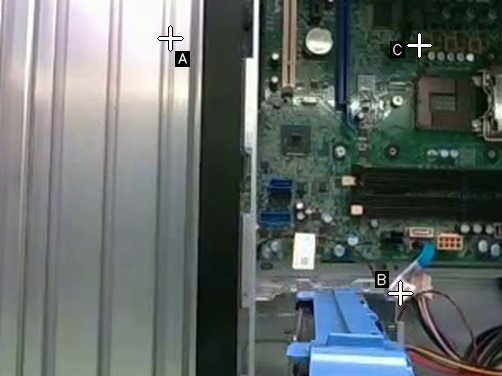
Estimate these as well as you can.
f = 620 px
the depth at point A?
0.485 metres.

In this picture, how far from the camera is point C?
0.461 metres.

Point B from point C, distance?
0.185 metres.

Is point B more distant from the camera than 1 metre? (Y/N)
N.

